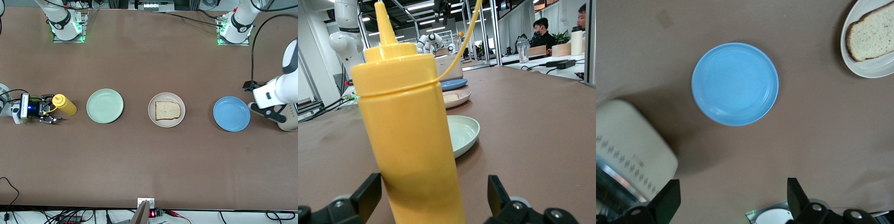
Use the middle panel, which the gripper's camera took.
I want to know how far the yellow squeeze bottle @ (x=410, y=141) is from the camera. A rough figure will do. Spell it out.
eleven centimetres

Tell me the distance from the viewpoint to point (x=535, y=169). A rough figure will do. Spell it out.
twenty-three centimetres

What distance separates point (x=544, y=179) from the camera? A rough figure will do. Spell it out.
twenty-one centimetres

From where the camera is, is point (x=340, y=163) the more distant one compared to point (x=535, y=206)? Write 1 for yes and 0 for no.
1

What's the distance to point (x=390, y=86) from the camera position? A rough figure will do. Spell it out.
ten centimetres

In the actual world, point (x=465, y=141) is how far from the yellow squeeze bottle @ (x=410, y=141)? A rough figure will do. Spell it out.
twenty-four centimetres

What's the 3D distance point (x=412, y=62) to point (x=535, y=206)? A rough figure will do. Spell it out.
eighteen centimetres

